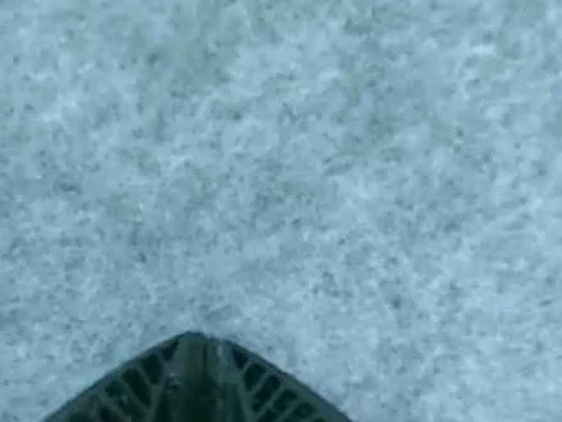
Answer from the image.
I need to know if the spot at pixel (326, 145) is closer than 52 mm to the camera. True or false?

False.

I'd like the distance from the camera to the spot at pixel (487, 299). (in millimetres) Digits only.

115

distance from camera to the spot at pixel (170, 10), in millimetres? Digits only.

115

distance from camera to the spot at pixel (347, 232), in millimetres? Digits only.

116

